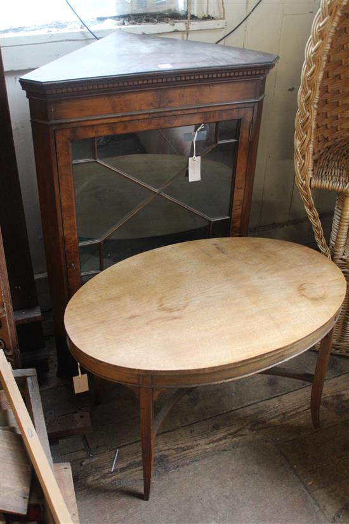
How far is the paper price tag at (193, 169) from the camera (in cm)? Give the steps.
Opposite edges: (194, 155), (194, 181)
Physical span: about 7.3 cm
Span in pixels = 181 - 155 = 26 px
Focal length: about 510 px
Depth = focal length * physical span / span in pixels = 510 * 7.3 / 26 = 143.2 cm
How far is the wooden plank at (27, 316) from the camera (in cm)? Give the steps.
Opposite edges: (14, 318), (41, 313)
Physical span: about 8.3 cm
Span in pixels = sqrt((41 - 14)^2 + (318 - 313)^2) = 27 px
Depth = focal length * physical span / span in pixels = 510 * 8.3 / 27 = 156.8 cm
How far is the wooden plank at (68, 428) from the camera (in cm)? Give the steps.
Opposite edges: (47, 431), (91, 420)
Physical span: about 11.9 cm
Span in pixels = sqrt((91 - 47)^2 + (431 - 420)^2) = 45 px
Depth = focal length * physical span / span in pixels = 510 * 11.9 / 45 = 134.9 cm
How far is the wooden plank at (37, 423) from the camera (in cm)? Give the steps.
Opposite edges: (32, 369), (51, 466)
Physical span: about 21.6 cm
Span in pixels = sqrt((51 - 32)^2 + (466 - 369)^2) = 99 px
Depth = focal length * physical span / span in pixels = 510 * 21.6 / 99 = 111.3 cm
